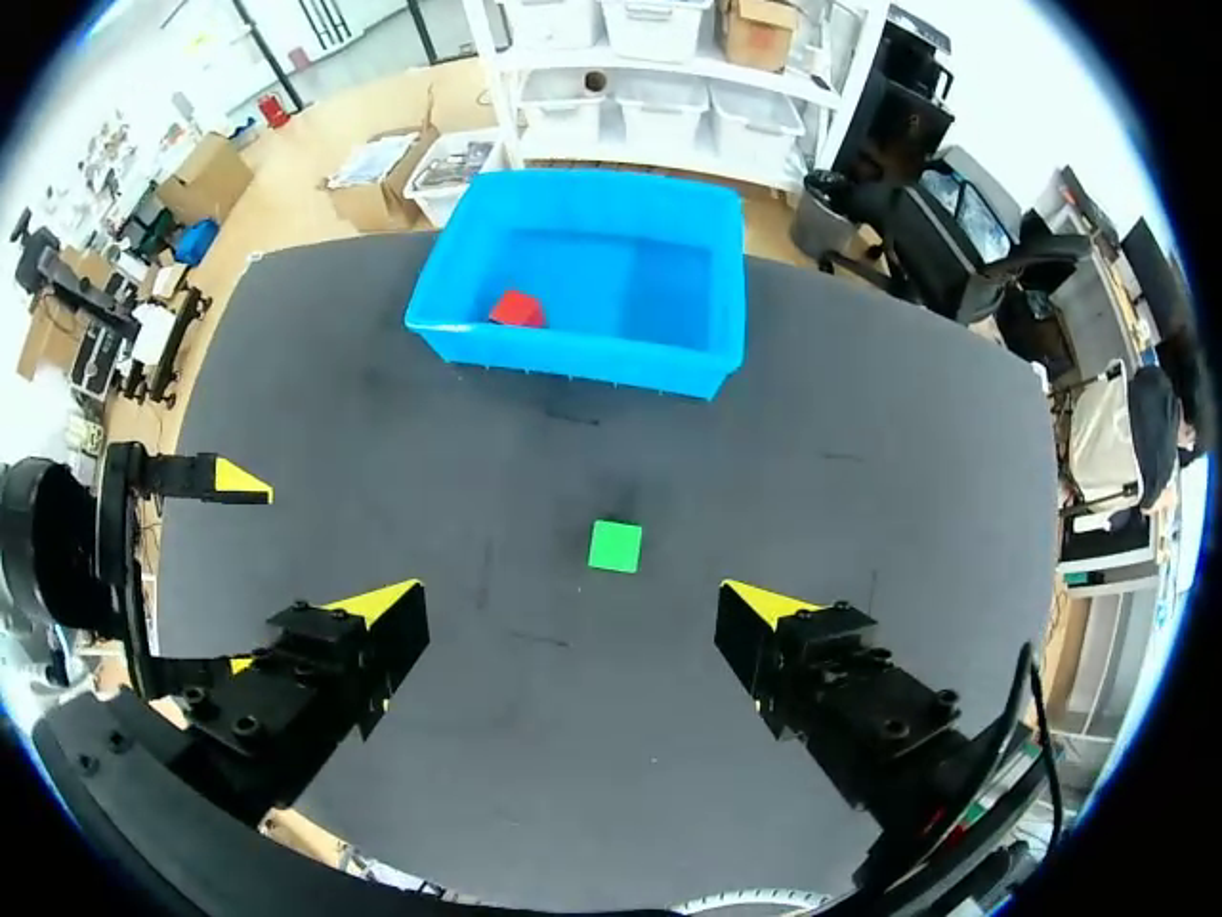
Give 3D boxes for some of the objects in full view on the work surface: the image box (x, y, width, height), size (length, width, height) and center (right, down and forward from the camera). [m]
- blue plastic bin: [405, 170, 342, 229]; [0.228, 0.175, 0.070]; [-0.020, -0.144, 0.281] m

